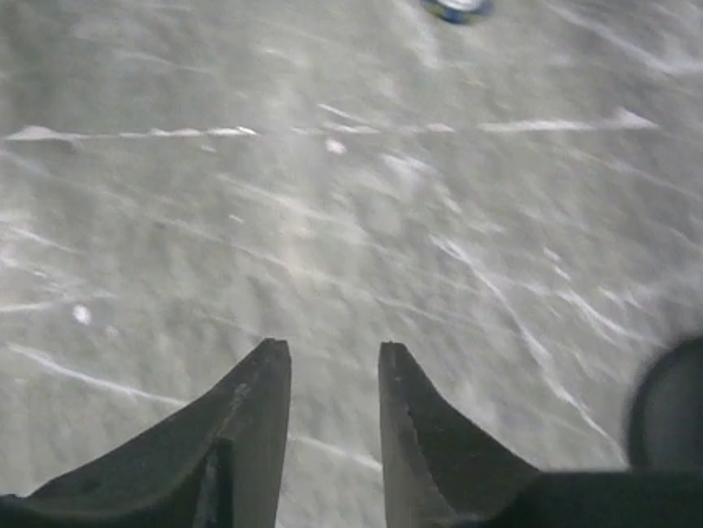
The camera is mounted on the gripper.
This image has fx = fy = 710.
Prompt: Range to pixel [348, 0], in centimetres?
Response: 36.8

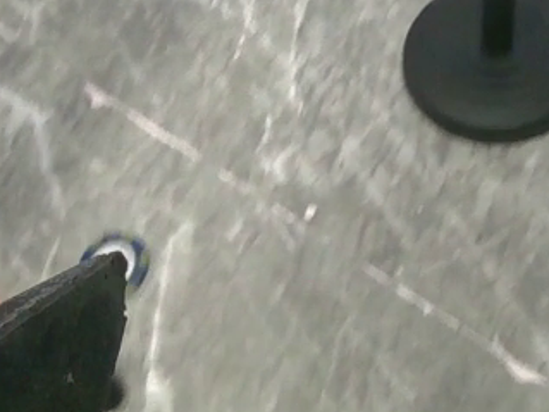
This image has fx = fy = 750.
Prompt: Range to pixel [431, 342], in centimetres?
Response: 36.8

